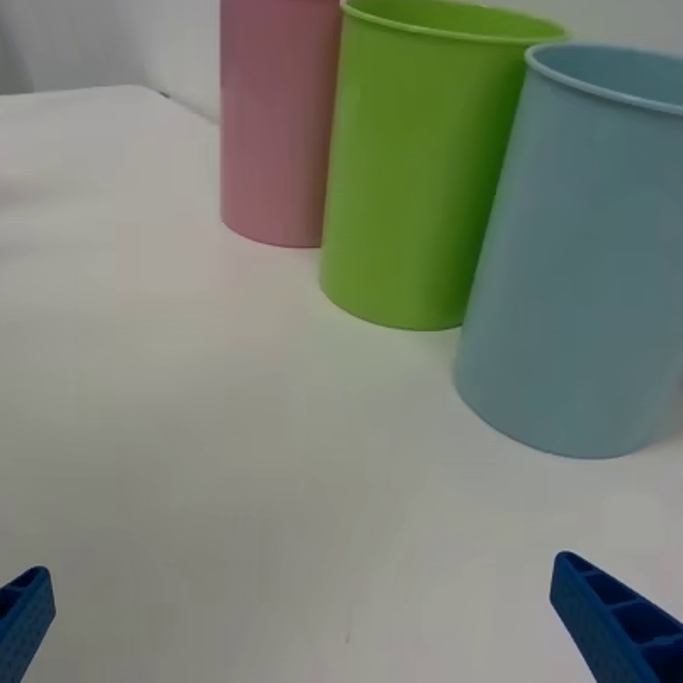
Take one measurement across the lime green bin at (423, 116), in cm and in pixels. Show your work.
Real size ≈ 26.8 cm
Edges: (413, 329), (455, 2)
Size in the image = √((455 − 413)² + (329 − 2)²) = 330 px
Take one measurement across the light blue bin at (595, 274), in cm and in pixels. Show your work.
Real size ≈ 26.5 cm
Edges: (558, 452), (651, 53)
Size in the image = √((651 − 558)² + (452 − 53)²) = 410 px
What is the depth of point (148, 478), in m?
0.393
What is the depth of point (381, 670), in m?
0.311
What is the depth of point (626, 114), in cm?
31.9
